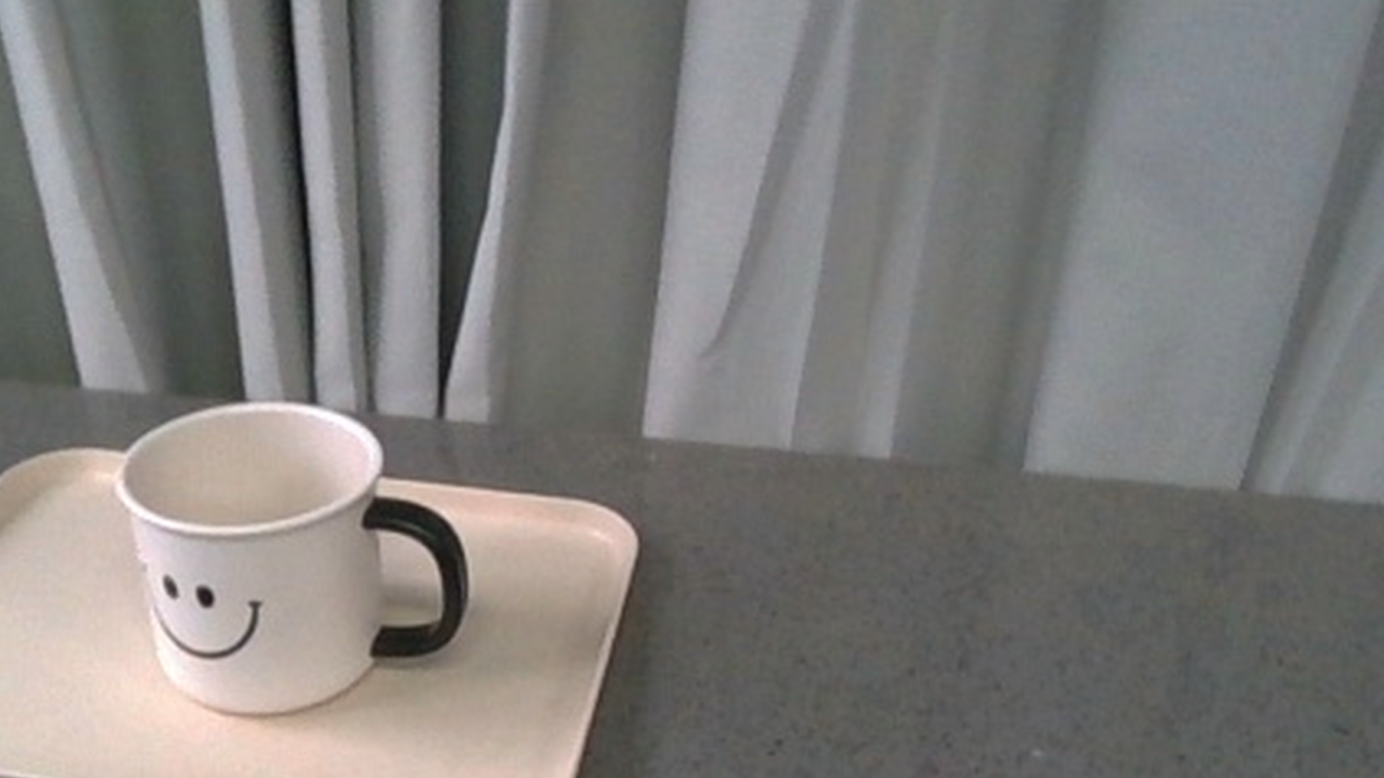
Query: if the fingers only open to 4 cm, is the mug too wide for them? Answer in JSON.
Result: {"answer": true}
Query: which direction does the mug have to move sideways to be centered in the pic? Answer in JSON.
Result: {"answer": "right"}
